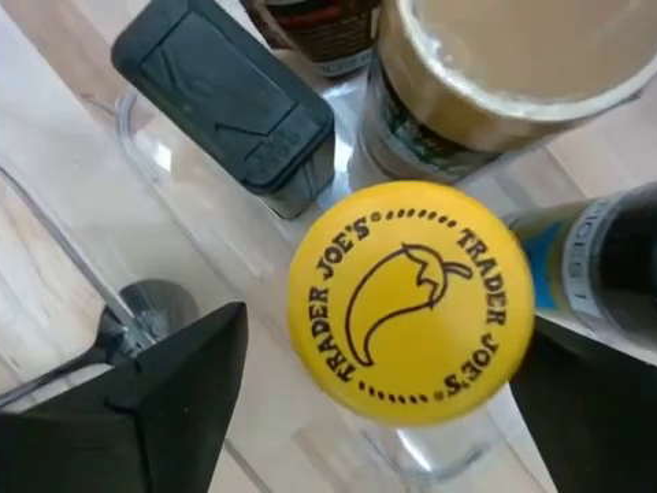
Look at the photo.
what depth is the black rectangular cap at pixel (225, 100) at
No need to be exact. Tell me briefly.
About 0.11 metres.

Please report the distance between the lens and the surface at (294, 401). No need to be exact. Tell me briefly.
Estimated at 0.20 metres.

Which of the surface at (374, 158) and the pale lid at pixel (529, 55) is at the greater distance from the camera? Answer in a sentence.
It's the surface at (374, 158).

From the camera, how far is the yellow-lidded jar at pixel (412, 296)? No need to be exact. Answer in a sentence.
I'd estimate 0.08 metres.

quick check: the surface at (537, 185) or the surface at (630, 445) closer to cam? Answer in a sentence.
The surface at (630, 445) sits closer.

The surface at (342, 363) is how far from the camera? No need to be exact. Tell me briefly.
0.08 metres from the camera.

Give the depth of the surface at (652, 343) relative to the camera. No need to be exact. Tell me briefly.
0.10 metres from the camera.

